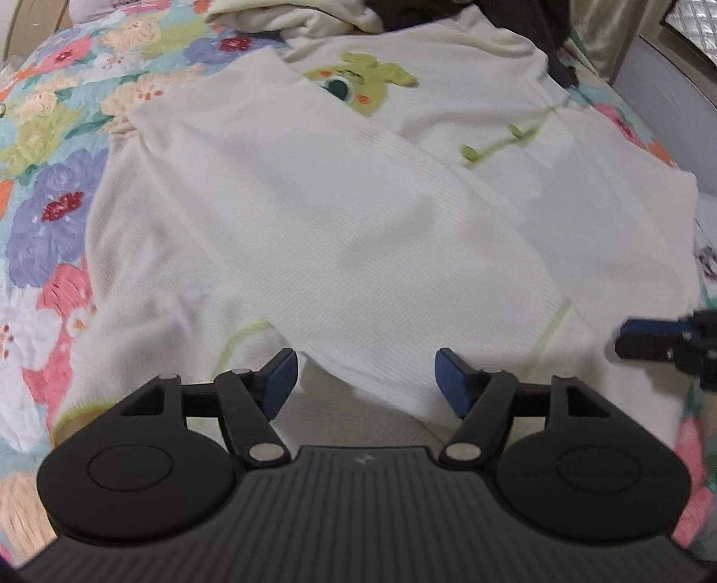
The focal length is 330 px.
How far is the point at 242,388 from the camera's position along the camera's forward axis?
0.287ft

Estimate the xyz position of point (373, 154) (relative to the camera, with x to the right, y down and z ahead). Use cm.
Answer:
(0.7, -9.0, 23.3)

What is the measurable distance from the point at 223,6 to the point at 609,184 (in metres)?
0.53

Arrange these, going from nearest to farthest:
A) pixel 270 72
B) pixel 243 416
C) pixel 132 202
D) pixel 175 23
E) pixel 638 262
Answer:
pixel 243 416 < pixel 132 202 < pixel 638 262 < pixel 270 72 < pixel 175 23

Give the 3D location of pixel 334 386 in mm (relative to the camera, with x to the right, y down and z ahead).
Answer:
(-14, 52, 161)

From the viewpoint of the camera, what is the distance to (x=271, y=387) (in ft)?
0.35

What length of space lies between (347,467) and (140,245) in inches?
7.95

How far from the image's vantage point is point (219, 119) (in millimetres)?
259

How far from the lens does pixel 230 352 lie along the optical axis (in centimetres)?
16.4

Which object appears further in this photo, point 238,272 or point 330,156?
point 330,156

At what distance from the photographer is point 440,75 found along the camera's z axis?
13.19 inches

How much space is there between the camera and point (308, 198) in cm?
21.4

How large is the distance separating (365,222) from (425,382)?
3.86 inches

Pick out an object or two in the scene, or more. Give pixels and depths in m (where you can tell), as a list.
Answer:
- cream sweater (515, 215): 0.225 m
- floral quilt (53, 180)

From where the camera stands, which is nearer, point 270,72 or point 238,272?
point 238,272

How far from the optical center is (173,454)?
0.05 meters

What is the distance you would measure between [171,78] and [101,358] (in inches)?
13.27

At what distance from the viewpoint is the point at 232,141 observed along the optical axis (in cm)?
24.6
